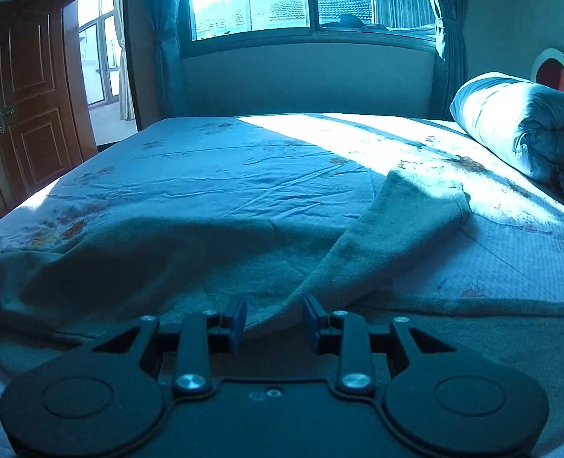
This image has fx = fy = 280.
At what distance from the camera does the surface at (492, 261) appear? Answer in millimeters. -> 270 millimeters
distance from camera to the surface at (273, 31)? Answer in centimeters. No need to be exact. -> 138 centimeters
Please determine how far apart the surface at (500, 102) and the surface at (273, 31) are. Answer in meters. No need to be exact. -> 1.34 meters
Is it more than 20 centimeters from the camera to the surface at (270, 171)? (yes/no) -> yes
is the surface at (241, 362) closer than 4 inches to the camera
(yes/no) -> no
